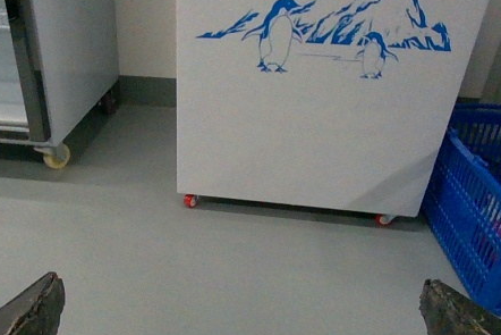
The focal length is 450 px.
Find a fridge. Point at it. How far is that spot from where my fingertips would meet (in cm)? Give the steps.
Where the fingertips would meet: pixel (240, 293), depth ≈ 10.2 cm
Fridge: pixel (327, 33), depth ≈ 74.7 cm
Ahead = object depth - fingertip depth = 74.7 - 10.2 = 64.5 cm
Right of the fingertips ≈ 20.0 cm
Down from the fingertips ≈ -29.4 cm
Total distance = √(ahead² + right² + down²) = √(64.5² + 20.0² + (-29.4)²) = 73.7 cm
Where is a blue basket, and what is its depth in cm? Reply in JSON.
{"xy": [494, 194], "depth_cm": 70.3}
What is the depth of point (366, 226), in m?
0.959
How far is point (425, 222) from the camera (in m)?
0.979
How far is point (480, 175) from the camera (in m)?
0.732
